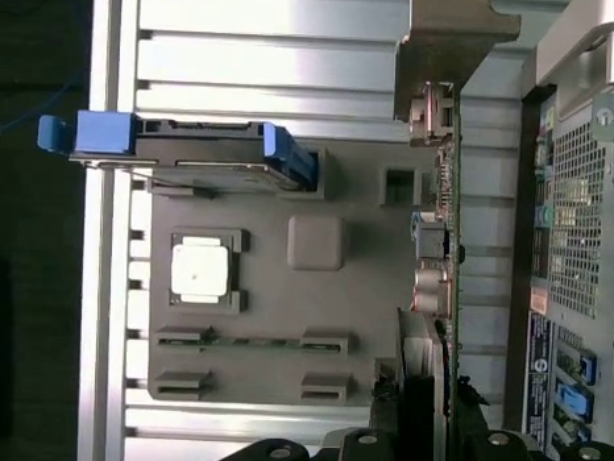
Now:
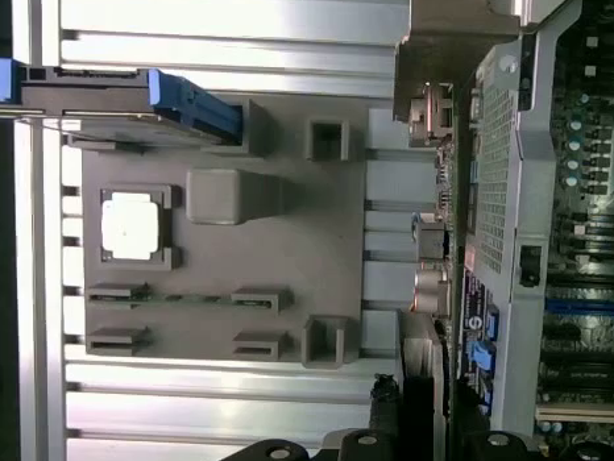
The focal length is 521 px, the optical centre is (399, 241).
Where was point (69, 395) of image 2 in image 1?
[127, 441]
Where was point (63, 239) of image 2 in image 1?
[129, 282]
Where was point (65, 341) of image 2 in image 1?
[126, 385]
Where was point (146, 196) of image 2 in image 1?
[217, 241]
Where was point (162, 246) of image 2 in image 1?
[230, 290]
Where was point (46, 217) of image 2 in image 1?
[113, 261]
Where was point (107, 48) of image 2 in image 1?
[180, 97]
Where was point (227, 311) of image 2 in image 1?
[294, 355]
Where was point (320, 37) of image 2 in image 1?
[387, 87]
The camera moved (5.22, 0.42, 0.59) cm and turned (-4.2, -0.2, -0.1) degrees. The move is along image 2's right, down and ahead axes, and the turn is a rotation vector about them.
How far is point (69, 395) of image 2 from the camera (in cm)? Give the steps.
Match in image 1: (127, 441)
Lens distortion: small
With the camera's turn undone = (127, 441) rotated by (4.2, 0.2, 0.1) degrees = (136, 398)
Shift in x = 136 - 69 = 67 px
Pixels from centre = 136 - 399 = -263 px
Depth = (focal length * move right - pixels from centre * move ahead) / shift = (521 * 5.22 - (-263) * 0.59) / 67 = (2719.62 - (-155.17)) / 67 = 2874.79 / 67 = 42.9 cm
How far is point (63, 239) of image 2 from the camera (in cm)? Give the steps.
Match in image 1: (129, 282)
Lens distortion: small
With the camera's turn undone = (129, 282) rotated by (4.2, 0.2, 0.1) degrees = (132, 243)
Shift in x = 132 - 63 = 69 px
Pixels from centre = 132 - 399 = -267 px
Depth = (focal length * move right - pixels from centre * move ahead) / shift = (521 * 5.22 - (-267) * 0.59) / 69 = (2719.62 - (-157.53)) / 69 = 2877.15 / 69 = 41.7 cm
